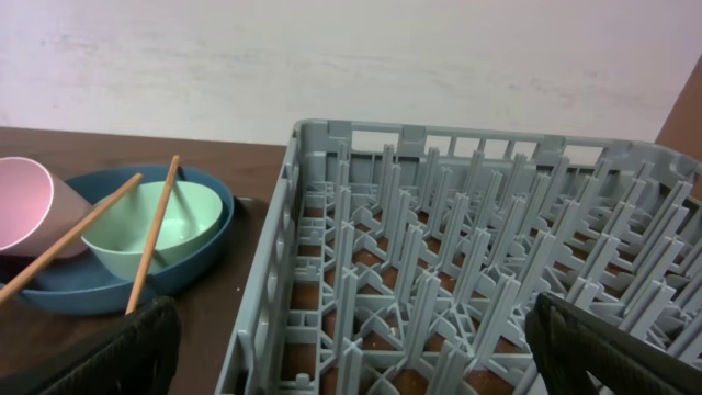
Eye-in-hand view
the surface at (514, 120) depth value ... 0.600 meters
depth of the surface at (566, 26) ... 0.530 meters
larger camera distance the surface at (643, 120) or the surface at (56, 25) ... the surface at (643, 120)
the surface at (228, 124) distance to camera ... 0.595 meters
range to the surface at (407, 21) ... 0.524 meters
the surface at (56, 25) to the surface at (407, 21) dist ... 0.516 meters
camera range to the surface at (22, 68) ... 0.547 meters
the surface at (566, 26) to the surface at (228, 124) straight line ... 0.549 meters
